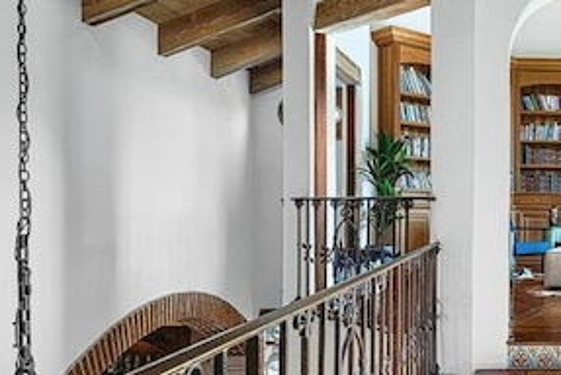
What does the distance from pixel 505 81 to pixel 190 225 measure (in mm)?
4573

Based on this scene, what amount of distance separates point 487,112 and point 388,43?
395 cm

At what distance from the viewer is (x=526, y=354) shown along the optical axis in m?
4.17

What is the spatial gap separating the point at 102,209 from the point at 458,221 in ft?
10.8

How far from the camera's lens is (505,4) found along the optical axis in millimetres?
4323

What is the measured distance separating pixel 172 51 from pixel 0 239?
292 centimetres

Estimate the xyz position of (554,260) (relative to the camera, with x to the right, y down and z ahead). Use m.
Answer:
(2.36, 0.63, 6.37)

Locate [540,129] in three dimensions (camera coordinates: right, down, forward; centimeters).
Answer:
(299, -68, 858)

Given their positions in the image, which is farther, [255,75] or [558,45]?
[255,75]

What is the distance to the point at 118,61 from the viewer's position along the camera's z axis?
6892mm

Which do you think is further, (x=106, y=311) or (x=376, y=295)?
(x=106, y=311)

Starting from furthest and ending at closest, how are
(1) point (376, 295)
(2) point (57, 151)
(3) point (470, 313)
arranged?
(2) point (57, 151) → (3) point (470, 313) → (1) point (376, 295)

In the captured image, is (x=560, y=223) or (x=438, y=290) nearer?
(x=438, y=290)

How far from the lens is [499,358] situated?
420 cm

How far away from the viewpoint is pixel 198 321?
836 cm

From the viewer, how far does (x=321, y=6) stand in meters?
5.72

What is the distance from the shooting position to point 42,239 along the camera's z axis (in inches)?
229

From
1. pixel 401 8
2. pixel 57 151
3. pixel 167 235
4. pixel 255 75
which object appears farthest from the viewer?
pixel 255 75

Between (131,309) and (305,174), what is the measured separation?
7.48 ft

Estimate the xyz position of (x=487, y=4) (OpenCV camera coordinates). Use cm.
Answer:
(118, -105, 433)

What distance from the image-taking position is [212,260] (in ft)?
28.6

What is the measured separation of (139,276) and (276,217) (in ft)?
9.97

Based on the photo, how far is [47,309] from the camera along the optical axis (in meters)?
5.80
